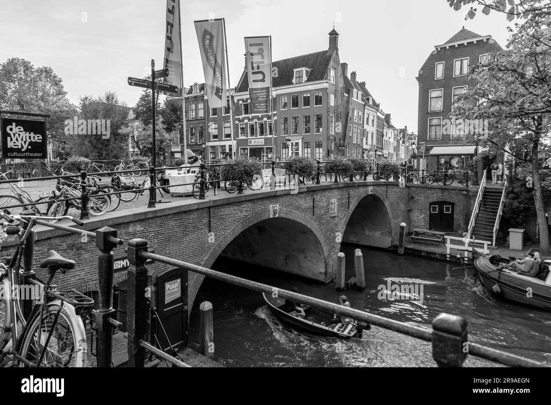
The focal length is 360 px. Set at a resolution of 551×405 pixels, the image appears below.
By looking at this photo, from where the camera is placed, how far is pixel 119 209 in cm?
1030

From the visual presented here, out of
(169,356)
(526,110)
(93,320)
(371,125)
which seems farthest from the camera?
(371,125)

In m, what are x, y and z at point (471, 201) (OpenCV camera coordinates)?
(14.12, -0.11, 26.20)

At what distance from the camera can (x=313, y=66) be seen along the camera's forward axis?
1593 inches

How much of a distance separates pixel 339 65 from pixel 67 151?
1285 inches

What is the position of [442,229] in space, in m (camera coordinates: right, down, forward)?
(12.71, 2.05, 27.59)

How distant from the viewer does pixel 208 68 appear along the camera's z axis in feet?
54.5

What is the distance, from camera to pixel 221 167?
43.9 feet

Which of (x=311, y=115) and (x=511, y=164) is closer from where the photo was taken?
(x=511, y=164)

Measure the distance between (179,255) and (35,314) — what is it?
23.0ft

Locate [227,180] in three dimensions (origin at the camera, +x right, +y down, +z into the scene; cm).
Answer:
(-168, -76, 1268)

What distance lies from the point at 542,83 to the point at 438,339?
23.4 ft

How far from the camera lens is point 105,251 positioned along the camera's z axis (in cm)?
301

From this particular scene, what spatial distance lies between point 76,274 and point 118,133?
2972 cm

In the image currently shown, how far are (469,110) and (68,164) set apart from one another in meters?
16.6

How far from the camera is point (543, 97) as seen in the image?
21.4ft

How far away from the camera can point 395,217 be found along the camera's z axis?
1060 inches

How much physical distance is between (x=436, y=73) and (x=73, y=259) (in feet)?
111

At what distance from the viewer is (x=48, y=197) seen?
901cm

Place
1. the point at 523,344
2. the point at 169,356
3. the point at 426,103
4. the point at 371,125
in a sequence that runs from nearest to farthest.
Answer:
the point at 169,356 < the point at 523,344 < the point at 426,103 < the point at 371,125

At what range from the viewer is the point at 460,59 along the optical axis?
31.4 meters

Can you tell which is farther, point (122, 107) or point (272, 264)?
point (122, 107)

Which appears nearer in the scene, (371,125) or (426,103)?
(426,103)
